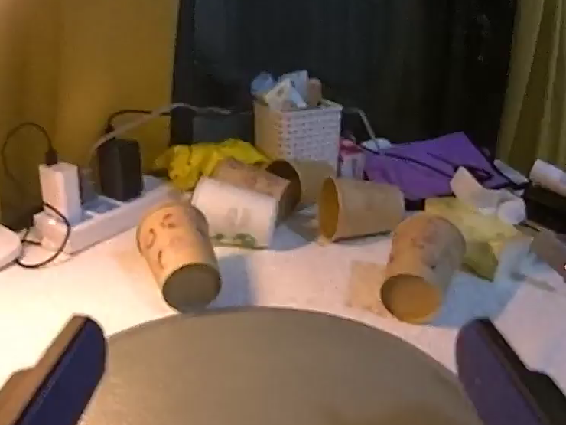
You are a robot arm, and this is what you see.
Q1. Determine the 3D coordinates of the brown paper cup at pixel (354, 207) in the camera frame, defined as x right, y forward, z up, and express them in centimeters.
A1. 8.4, 49.6, -1.0

